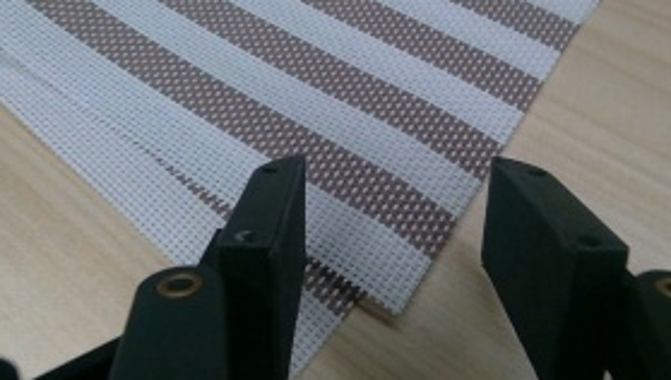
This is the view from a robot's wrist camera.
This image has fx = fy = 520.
Prompt: nearer the camera? the point at x=571, y=251 or the striped mat located at x=318, y=25
Response: The point at x=571, y=251

Prompt: Work out how far the point at x=496, y=280 is from the camera's viewpoint.
Response: 10.5 cm

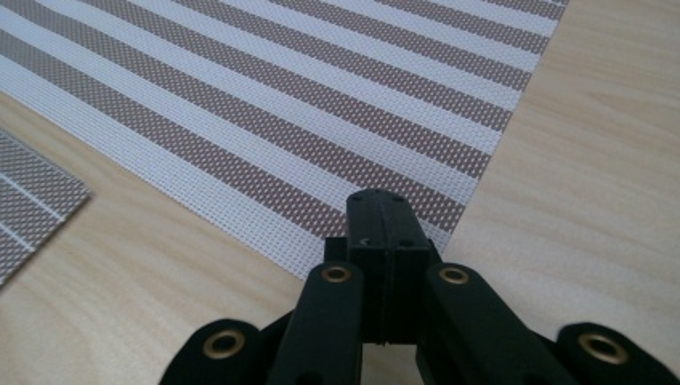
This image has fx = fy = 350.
Prompt: Work out how far the point at x=344, y=92 is from the camera's viewpoint.
Response: 14.5 cm

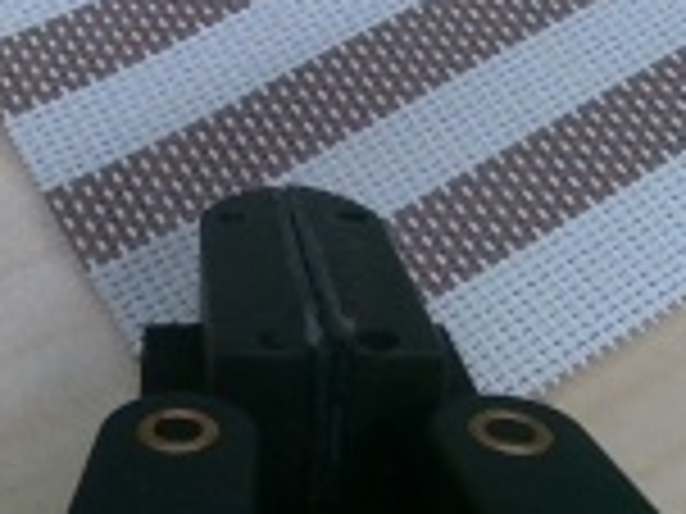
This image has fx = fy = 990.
Prompt: Work out how far the mat located at x=502, y=2 is from the camera's viewpoint.
Response: 13.3 cm

